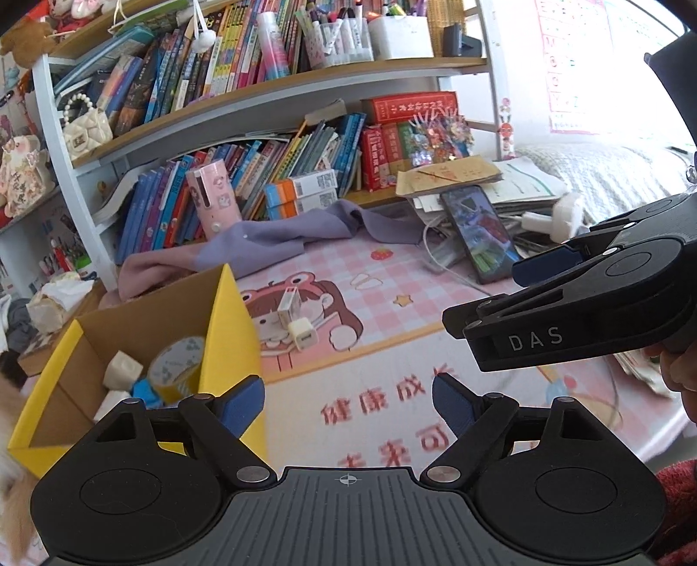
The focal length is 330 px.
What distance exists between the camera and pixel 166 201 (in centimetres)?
62.2

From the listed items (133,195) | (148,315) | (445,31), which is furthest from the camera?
(133,195)

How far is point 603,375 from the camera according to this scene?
0.840 ft

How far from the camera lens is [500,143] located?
613 millimetres

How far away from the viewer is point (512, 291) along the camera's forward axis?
0.398 meters

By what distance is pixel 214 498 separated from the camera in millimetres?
50

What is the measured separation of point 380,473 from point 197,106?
0.665 metres

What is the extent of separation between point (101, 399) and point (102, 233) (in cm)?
44.9

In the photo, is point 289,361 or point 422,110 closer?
point 289,361

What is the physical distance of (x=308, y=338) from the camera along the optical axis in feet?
1.238

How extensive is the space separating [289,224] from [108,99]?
1.699 ft

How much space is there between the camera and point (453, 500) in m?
0.051

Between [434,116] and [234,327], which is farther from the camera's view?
[434,116]

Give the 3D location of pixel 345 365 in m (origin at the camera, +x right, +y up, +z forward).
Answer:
(-0.006, -0.071, 0.350)

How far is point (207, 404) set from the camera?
0.313 ft

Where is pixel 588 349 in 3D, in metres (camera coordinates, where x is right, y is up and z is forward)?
(0.071, -0.015, 0.078)

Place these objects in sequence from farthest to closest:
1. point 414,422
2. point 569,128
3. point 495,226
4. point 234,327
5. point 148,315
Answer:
point 569,128 → point 495,226 → point 148,315 → point 234,327 → point 414,422

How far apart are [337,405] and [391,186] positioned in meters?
0.560

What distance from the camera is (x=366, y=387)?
319 millimetres

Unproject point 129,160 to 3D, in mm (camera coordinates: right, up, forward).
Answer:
(-627, 398, 700)

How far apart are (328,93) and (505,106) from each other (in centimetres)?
42.3

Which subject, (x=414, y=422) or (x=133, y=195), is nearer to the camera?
(x=414, y=422)

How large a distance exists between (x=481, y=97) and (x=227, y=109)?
716mm
